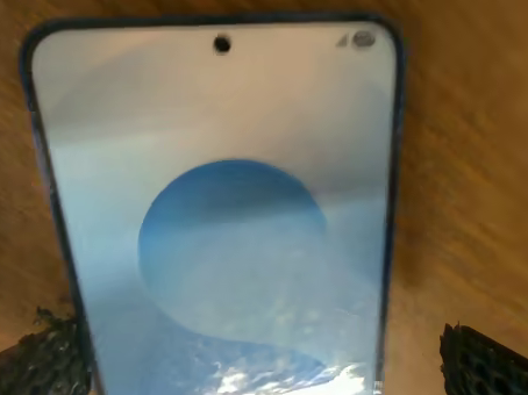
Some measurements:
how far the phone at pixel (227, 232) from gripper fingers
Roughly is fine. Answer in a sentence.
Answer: From the fingertips, the distance to the phone at pixel (227, 232) comes to 0.03 metres.
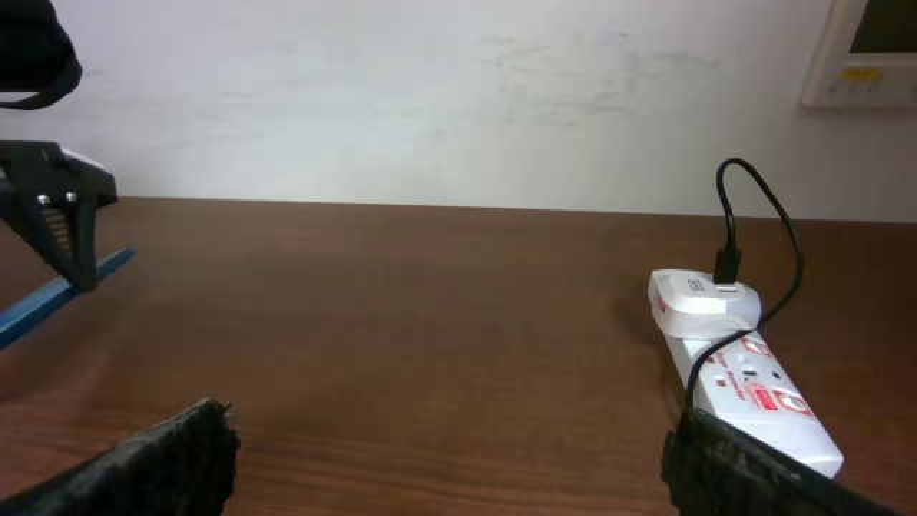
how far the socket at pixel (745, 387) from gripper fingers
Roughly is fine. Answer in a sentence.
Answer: From the fingertips, the distance to the socket at pixel (745, 387) comes to 0.28 metres.
